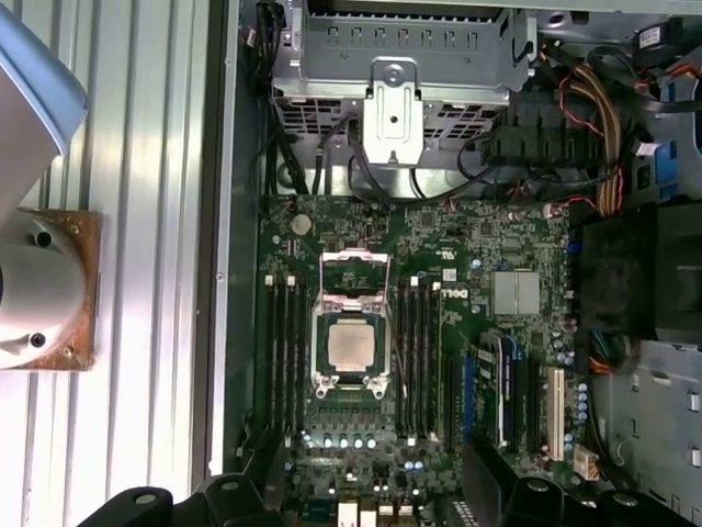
In this image, the depth of the spot at (x=644, y=53) is roughly 33 centimeters.
In this image, the depth of the spot at (x=77, y=501) is roughly 43 centimeters.
In this image, the depth of the spot at (x=274, y=100) is roughly 36 centimeters.
In this image, the depth of the spot at (x=22, y=164) is roughly 27 centimeters.
In this image, the depth of the spot at (x=366, y=79) is roughly 35 centimeters.
